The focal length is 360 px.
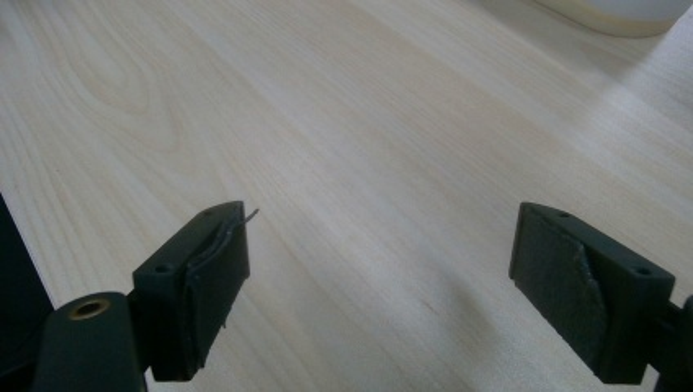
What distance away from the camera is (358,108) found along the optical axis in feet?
0.53

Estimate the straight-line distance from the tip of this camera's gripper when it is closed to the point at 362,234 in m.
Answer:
0.02

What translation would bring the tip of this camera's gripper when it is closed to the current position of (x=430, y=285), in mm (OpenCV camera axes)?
(20, 22, 10)

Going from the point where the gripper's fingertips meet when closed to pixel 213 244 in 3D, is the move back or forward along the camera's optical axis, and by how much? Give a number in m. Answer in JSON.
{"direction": "back", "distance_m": 0.037}

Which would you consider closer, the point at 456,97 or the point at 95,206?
the point at 95,206

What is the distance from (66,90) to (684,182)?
27.4cm

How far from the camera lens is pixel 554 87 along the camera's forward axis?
0.17 meters

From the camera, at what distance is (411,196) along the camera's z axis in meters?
0.14

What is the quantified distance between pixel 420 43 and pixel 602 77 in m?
0.09

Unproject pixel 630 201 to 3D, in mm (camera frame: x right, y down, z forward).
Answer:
(112, 2, 138)

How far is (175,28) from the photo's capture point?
19.0 cm

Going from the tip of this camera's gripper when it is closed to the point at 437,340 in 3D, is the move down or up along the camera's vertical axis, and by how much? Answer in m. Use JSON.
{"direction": "down", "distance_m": 0.038}

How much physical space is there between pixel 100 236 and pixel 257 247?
2.34 inches

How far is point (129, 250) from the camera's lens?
128 millimetres

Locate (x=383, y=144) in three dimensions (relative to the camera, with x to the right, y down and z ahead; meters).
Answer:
(0.016, -0.023, 0.152)

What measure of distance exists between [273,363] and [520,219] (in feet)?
0.28

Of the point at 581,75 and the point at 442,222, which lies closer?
the point at 442,222

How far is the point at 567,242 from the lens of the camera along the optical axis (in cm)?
7.7

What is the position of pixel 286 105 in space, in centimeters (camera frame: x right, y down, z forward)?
(-2.7, -4.2, 16.2)

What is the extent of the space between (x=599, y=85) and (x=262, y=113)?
160 millimetres

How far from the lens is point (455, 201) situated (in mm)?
138

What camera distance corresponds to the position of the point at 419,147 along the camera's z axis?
15.1 centimetres

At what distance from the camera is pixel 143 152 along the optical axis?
149mm

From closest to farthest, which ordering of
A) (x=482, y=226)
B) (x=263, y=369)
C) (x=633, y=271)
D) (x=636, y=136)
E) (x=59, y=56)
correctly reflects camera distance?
(x=633, y=271), (x=263, y=369), (x=482, y=226), (x=636, y=136), (x=59, y=56)

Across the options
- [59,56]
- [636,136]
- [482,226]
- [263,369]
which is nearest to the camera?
[263,369]

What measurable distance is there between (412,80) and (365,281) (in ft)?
0.33

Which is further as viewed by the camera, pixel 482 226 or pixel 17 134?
pixel 17 134
